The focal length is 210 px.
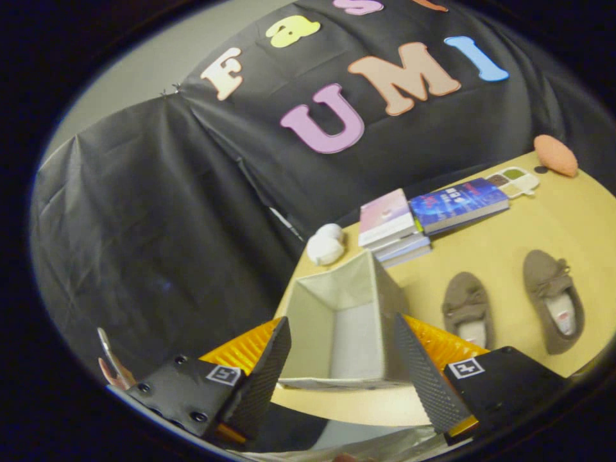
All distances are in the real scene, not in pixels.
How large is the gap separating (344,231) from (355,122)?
52.9cm

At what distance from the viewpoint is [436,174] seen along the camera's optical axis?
0.739 m

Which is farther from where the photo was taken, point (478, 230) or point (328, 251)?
point (328, 251)

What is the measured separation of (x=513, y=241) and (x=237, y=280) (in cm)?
90.0

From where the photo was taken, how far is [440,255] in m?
0.437

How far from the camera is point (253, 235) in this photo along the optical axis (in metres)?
0.954

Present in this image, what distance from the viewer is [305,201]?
1.036 m

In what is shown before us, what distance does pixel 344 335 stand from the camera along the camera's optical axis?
1.367 ft

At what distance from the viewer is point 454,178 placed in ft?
2.341

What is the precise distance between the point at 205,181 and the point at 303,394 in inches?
36.97

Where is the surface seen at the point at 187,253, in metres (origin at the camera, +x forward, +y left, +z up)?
(0.684, 0.451, -0.086)

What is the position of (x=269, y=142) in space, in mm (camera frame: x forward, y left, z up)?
(892, 191, 467)

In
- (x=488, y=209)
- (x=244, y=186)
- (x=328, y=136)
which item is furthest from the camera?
(x=244, y=186)

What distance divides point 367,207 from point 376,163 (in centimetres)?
26.5

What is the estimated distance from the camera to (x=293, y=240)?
1.130 meters

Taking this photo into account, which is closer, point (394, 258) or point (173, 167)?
point (394, 258)

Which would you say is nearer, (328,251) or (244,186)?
(328,251)

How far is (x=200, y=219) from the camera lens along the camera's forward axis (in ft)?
2.488

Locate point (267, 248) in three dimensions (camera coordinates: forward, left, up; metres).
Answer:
(0.982, 0.194, -0.090)

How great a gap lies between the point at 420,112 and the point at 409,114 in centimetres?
4.6

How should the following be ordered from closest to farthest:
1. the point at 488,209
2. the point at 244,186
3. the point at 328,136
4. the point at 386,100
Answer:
the point at 488,209 < the point at 386,100 < the point at 328,136 < the point at 244,186

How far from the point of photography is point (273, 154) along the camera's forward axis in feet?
3.049

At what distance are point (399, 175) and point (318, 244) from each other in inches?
19.06
